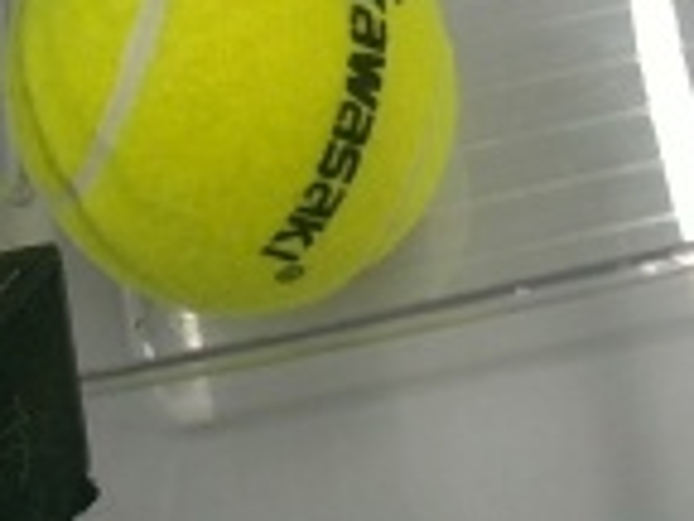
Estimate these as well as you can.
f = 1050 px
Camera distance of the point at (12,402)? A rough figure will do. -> 8 centimetres.
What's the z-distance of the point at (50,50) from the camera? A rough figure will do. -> 14 centimetres.
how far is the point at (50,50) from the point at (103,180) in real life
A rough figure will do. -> 2 centimetres.
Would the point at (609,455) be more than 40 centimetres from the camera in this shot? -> No.
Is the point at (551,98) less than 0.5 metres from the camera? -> Yes.
